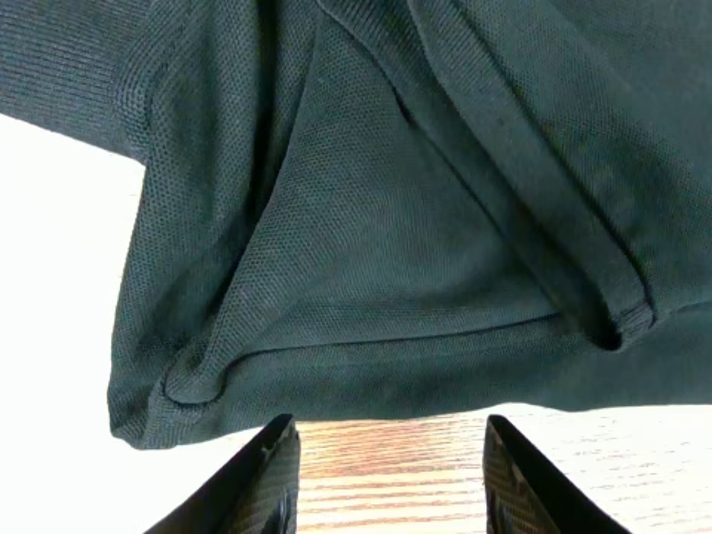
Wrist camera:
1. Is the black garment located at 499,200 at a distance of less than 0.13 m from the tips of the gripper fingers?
yep
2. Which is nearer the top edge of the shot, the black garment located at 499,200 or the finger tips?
the black garment located at 499,200
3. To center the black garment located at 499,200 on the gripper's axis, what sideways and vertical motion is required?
0.032 m right, 0.026 m up
